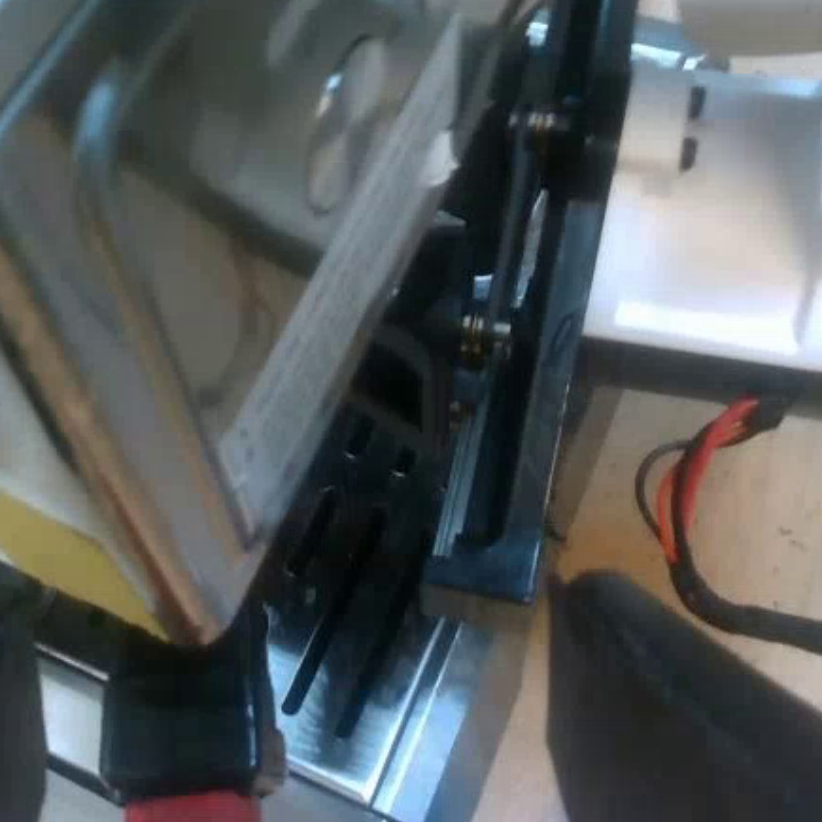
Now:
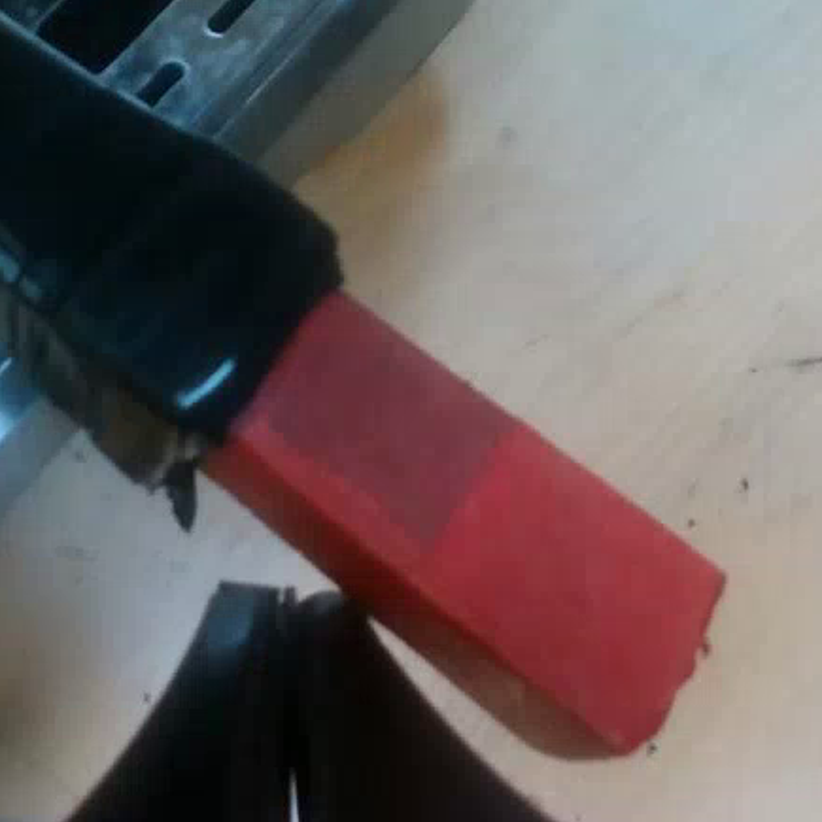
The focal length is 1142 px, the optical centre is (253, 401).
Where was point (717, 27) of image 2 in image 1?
out of view
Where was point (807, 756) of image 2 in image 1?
out of view
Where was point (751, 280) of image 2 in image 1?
out of view
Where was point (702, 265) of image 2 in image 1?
out of view
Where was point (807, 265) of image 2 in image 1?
out of view
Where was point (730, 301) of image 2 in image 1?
out of view
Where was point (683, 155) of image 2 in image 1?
out of view
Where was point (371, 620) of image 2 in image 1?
on the gripper
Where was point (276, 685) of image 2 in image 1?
on the gripper
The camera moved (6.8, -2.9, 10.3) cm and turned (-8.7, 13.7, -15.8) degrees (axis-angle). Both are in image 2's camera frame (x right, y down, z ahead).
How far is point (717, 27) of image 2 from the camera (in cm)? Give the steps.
Same point in image 1: out of view, so can't triangulate
Estimated depth ≈ 39.8 cm
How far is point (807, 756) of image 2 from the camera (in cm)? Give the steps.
Same point in image 1: out of view, so can't triangulate
Estimated depth ≈ 31.7 cm
